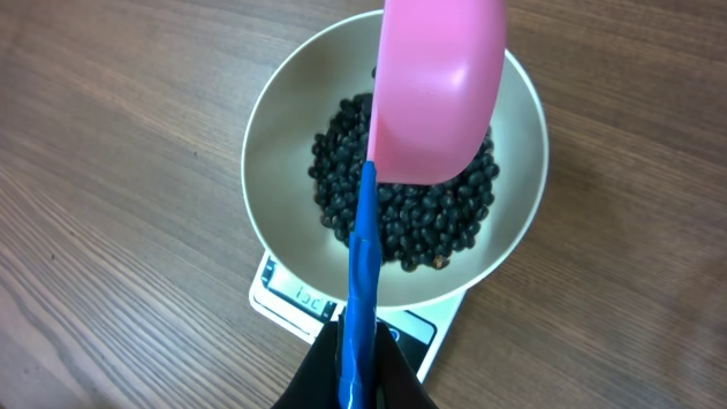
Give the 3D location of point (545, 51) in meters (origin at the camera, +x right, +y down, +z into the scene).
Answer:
(0.139, -0.117, 0.286)

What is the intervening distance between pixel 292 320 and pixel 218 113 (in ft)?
0.68

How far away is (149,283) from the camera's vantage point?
0.35 metres

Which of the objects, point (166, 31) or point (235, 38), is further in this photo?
point (166, 31)

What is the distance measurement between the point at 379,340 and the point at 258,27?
0.36 metres

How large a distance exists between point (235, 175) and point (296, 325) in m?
0.15

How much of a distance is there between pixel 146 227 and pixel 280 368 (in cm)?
19.1

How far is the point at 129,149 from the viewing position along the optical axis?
38.1 cm

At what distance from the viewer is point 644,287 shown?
25.1 cm

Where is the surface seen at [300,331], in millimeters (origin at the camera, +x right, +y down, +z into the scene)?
(-50, 99, 292)

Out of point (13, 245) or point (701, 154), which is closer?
point (701, 154)

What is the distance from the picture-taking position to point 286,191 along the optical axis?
0.25 m

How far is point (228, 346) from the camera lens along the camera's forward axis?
0.32 metres

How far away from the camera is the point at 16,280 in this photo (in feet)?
1.31

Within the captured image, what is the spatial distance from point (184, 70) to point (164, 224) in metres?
0.16

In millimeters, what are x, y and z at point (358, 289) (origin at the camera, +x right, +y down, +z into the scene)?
(-1, 17, 76)

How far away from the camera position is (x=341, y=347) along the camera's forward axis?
0.07 meters

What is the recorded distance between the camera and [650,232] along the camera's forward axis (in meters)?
0.25

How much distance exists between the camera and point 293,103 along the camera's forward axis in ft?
0.79

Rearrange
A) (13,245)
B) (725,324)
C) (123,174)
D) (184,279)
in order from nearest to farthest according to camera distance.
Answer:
(725,324) < (184,279) < (123,174) < (13,245)

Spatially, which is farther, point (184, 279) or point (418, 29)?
point (184, 279)

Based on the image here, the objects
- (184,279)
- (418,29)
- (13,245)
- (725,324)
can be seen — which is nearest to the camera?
(418,29)

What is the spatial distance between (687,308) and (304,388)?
0.29 m
